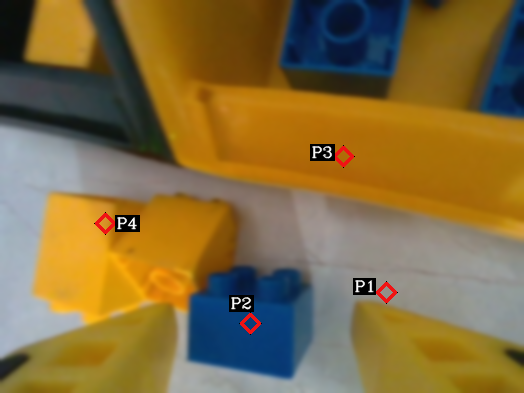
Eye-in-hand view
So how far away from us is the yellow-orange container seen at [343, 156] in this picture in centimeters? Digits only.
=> 7.4
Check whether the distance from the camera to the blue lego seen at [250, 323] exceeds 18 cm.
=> no
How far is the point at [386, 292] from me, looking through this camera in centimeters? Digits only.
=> 10.5
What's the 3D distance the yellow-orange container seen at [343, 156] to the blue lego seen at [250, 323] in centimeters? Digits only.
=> 5.0
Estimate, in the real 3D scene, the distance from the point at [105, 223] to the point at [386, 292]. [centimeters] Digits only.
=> 9.5
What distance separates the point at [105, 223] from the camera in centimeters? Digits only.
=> 10.6
